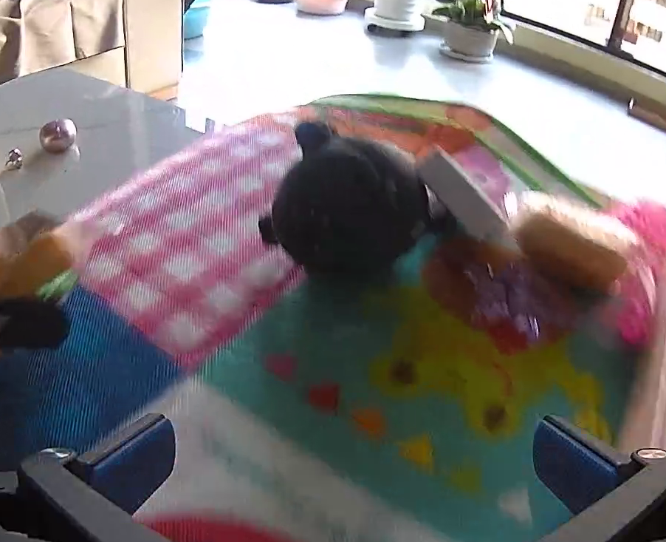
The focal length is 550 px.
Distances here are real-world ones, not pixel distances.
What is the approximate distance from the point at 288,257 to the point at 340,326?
0.056 m

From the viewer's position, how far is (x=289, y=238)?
26.5cm

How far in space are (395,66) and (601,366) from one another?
7.536 ft

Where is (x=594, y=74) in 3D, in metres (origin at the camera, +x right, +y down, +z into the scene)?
(1.334, -1.023, 2.473)

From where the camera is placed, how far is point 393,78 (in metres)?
2.213

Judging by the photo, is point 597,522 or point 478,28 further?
point 478,28

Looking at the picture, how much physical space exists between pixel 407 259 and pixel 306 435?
0.130 meters

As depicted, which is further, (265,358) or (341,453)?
(265,358)

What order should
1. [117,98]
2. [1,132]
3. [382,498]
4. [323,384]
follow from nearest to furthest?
[382,498], [323,384], [1,132], [117,98]

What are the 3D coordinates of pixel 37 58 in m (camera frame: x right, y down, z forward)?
(-0.779, -0.560, 1.219)

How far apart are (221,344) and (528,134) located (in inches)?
76.10

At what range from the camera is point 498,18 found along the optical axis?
253.2 centimetres

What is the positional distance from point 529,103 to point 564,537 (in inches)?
94.38

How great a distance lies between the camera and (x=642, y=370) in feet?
0.779

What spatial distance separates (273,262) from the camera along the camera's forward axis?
293mm

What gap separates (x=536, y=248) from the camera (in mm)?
296

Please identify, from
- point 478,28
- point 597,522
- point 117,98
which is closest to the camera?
point 597,522

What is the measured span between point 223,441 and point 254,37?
2.601 metres

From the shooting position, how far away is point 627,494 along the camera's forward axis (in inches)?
2.78

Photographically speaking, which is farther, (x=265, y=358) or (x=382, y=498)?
(x=265, y=358)

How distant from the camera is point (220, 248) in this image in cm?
29.7

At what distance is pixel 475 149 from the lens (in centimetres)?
42.9

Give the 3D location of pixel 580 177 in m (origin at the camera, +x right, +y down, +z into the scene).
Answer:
(0.842, -0.326, 1.726)
